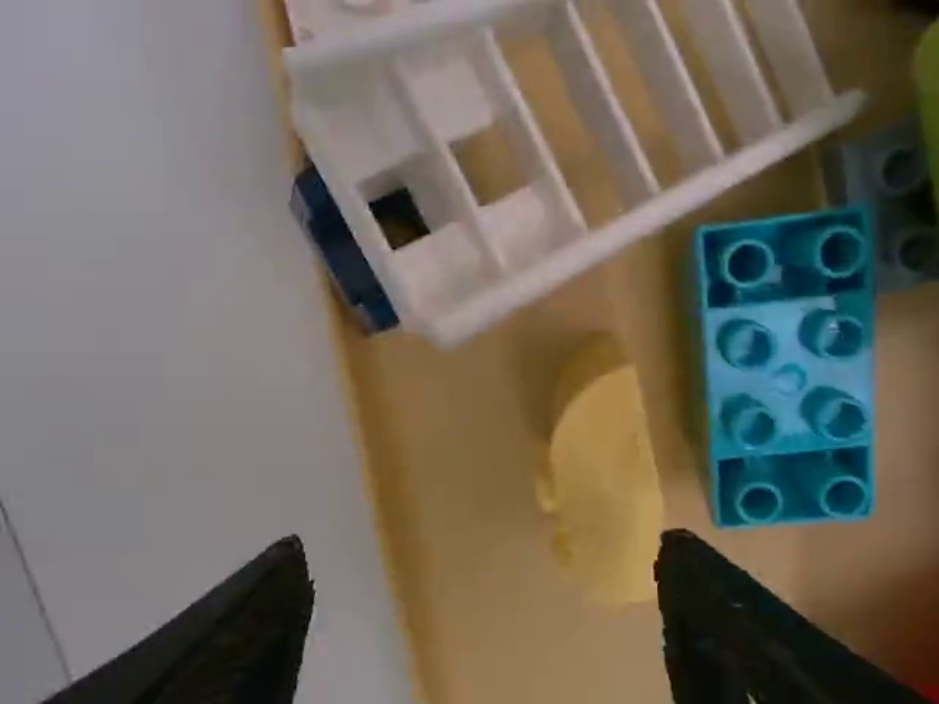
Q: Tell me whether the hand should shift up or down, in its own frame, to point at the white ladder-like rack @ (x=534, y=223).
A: up
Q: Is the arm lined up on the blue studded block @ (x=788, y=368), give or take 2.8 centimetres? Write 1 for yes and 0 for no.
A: 0
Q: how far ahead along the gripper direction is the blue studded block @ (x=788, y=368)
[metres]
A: 0.036 metres
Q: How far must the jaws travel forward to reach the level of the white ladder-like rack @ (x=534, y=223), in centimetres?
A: 2.3 centimetres
